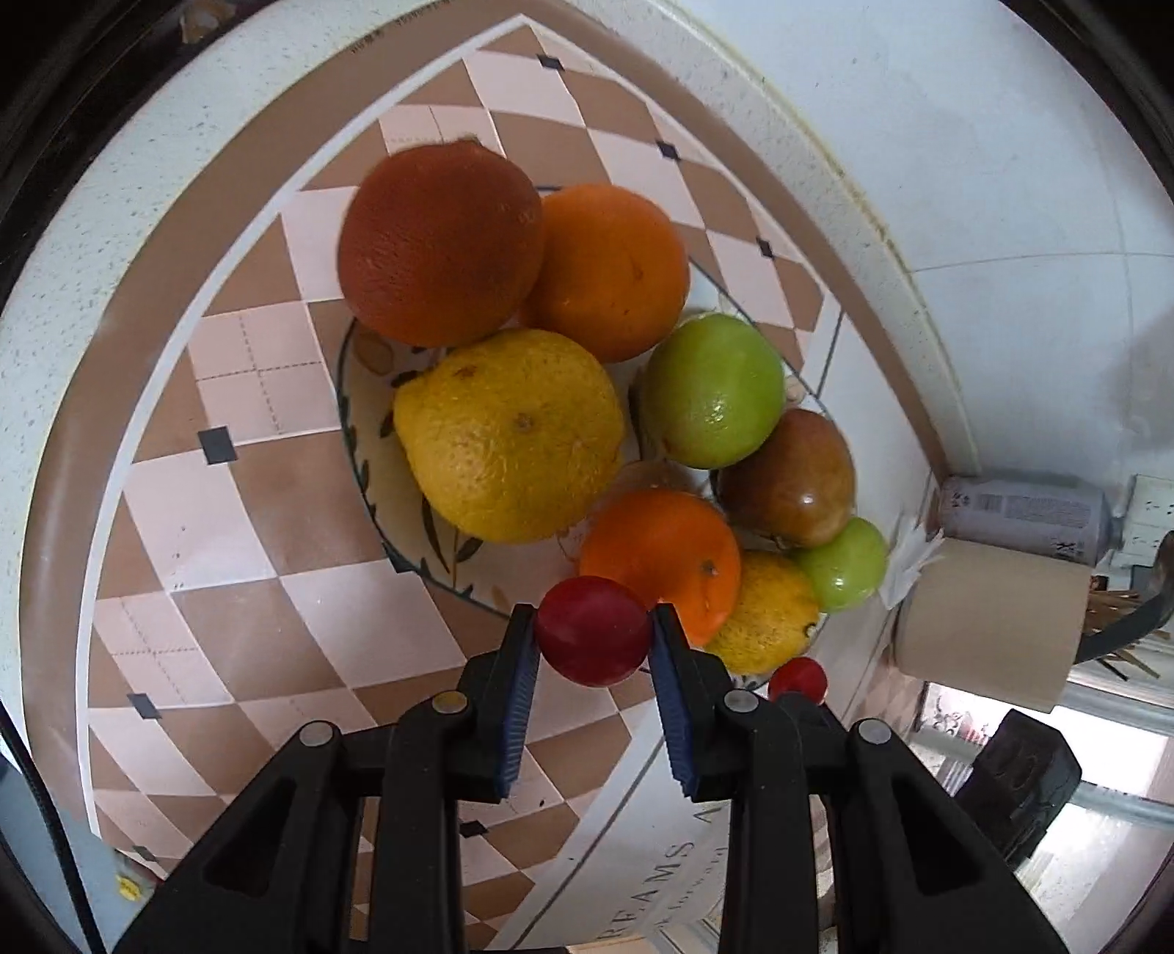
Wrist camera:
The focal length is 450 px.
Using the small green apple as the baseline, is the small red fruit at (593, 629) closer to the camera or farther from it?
closer

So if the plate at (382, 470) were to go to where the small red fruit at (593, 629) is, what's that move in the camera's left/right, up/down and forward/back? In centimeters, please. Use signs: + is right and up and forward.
(+6.4, -4.0, -2.1)

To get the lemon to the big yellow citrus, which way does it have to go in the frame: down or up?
up

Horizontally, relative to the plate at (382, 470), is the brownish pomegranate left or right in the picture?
right

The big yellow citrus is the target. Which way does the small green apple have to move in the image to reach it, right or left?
left

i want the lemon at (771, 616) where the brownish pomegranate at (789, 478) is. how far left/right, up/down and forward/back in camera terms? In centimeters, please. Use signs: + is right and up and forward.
(+0.6, +5.6, -0.1)

